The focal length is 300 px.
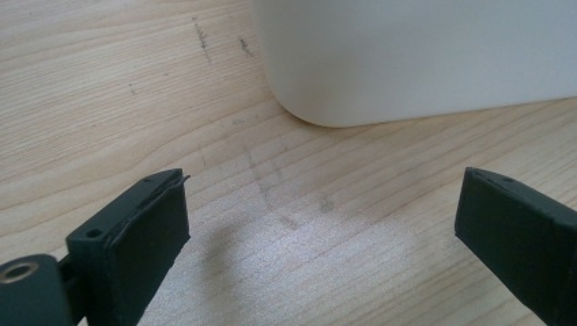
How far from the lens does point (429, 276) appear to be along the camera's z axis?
4.07 inches

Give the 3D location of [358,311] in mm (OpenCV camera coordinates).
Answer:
(24, 51, 99)

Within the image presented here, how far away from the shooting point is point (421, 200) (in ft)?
0.384

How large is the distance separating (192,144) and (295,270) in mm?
72

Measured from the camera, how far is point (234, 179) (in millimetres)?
125

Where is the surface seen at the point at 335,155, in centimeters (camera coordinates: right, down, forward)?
(2.1, -0.3, 12.8)

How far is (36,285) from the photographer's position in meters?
0.050

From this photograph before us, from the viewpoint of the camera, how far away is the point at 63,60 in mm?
165

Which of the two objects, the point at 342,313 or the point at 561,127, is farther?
the point at 561,127

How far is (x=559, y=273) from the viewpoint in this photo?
61 millimetres

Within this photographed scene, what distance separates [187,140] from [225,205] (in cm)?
3.8

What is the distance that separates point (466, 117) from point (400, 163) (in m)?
0.041

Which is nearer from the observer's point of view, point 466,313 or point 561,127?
point 466,313

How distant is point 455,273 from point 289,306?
6.0cm

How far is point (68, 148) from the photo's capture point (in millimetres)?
136

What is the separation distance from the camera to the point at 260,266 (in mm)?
107

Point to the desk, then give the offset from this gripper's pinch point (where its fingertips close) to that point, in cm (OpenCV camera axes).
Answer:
(102, 82), offset (-10.9, -4.9, 4.2)

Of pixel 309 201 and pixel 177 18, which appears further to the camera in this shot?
pixel 177 18
